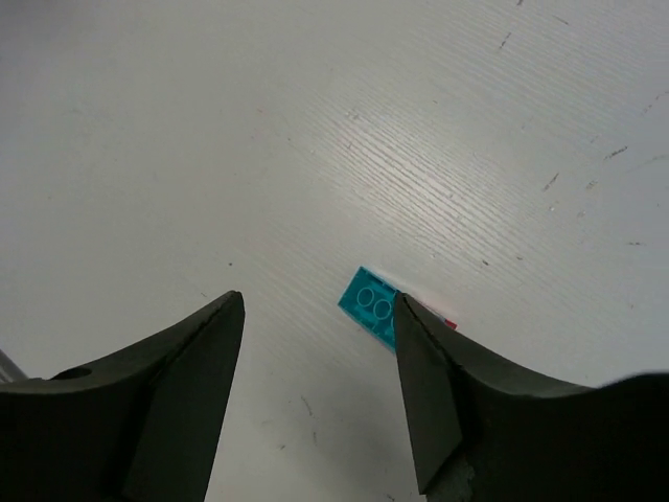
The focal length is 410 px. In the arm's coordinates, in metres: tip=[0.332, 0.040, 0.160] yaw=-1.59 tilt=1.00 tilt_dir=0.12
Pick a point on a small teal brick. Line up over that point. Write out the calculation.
Small teal brick: pixel (368, 300)
Where the gripper would land: (363, 301)
Error right in the image ≈ 0.003 m
Error up in the image ≈ 0.000 m
Image right, in the arm's axes = (cos(yaw), sin(yaw)) = (cos(-1.59), sin(-1.59)) = (-0.019, -1.000)
Image up, in the arm's axes = (-sin(yaw), cos(yaw)) = (1.000, -0.019)
Move = error right × image right + error up × image up = 0.003 × (-0.019, -1.000) + 0.000 × (1.000, -0.019) = (0.000, -0.003) m
Target = tip + move = (0.332, 0.040) + (0.000, -0.003) = (0.332, 0.037) m
Distance to move = √(0.000² + (-0.003)²) = 0.003 m
Lined up before the move (within 0.02 m)? 0.003 < 0.02, so yes
